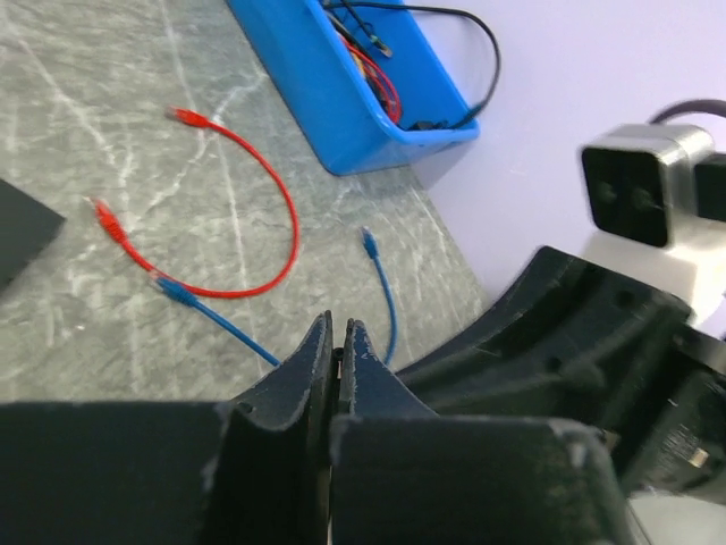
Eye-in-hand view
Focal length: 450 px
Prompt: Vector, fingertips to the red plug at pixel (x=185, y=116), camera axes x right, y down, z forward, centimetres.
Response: -17.5, -18.1, 30.5

